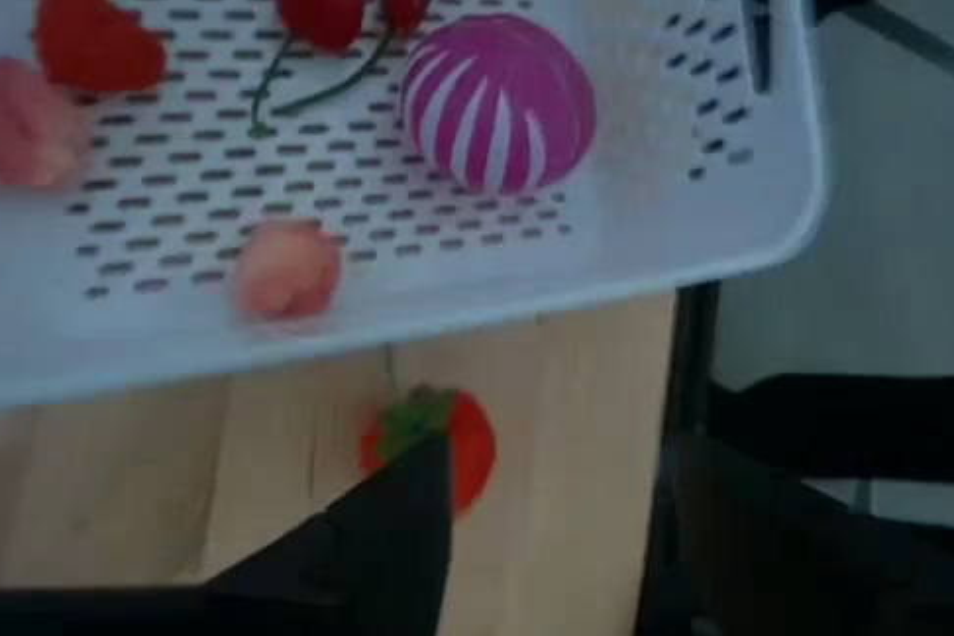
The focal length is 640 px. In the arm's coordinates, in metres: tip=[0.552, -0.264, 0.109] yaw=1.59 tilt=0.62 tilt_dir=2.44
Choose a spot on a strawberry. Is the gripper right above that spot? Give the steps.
Strawberry: at (470, 444)
Spot straight below the gripper: (405, 445)
Error right in the picture ≈ 0.008 m
Error up in the picture ≈ 0.001 m
Picture right, in the arm's axes = (cos(yaw), sin(yaw)) = (cos(1.59), sin(1.59)) = (-0.019, 1.000)
Picture up, in the arm's axes = (-sin(yaw), cos(yaw)) = (-1.000, -0.019)
Move = error right · picture right + error up · picture up = 0.008 · (-0.019, 1.000) + 0.001 · (-1.000, -0.019) = (-0.001, 0.008) m
Goal = tip + move = (0.552, -0.264) + (-0.001, 0.008) = (0.551, -0.256) m
Distance to move = √((-0.001)² + 0.008²) = 0.008 m
Lined up (within 0.02 m)? 0.008 < 0.02, so yes
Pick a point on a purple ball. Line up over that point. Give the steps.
Purple ball: at (497, 103)
Spot straight below the gripper: (405, 445)
Error right in the picture ≈ 0.010 m
Error up in the picture ≈ 0.092 m
Picture right, in the arm's axes = (cos(yaw), sin(yaw)) = (cos(1.59), sin(1.59)) = (-0.019, 1.000)
Picture up, in the arm's axes = (-sin(yaw), cos(yaw)) = (-1.000, -0.019)
Move = error right · picture right + error up · picture up = 0.010 · (-0.019, 1.000) + 0.092 · (-1.000, -0.019) = (-0.092, 0.008) m
Goal = tip + move = (0.552, -0.264) + (-0.092, 0.008) = (0.460, -0.256) m
Distance to move = √((-0.092)² + 0.008²) = 0.092 m
Lined up already (within 0.02 m)? 0.092 ≥ 0.02, so no
